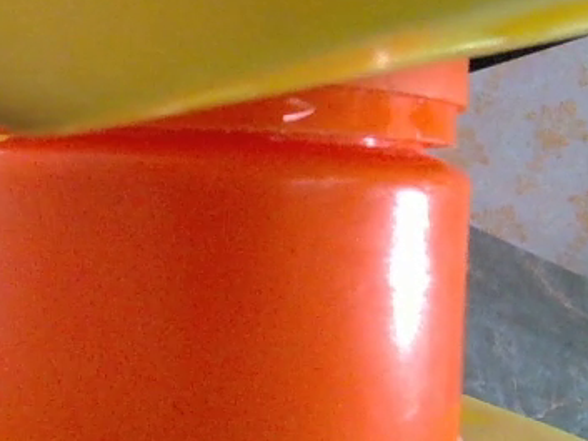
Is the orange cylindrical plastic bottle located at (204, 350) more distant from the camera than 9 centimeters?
no
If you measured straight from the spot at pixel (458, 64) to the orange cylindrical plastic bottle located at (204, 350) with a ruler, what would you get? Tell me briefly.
Just about 3.6 centimeters.
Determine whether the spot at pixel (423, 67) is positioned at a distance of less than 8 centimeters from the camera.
yes
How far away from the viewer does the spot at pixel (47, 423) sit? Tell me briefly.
5.3 centimeters, roughly.
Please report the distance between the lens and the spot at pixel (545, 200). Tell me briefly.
That's 69.2 centimeters.
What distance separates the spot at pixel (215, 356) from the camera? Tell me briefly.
Approximately 5.1 centimeters.
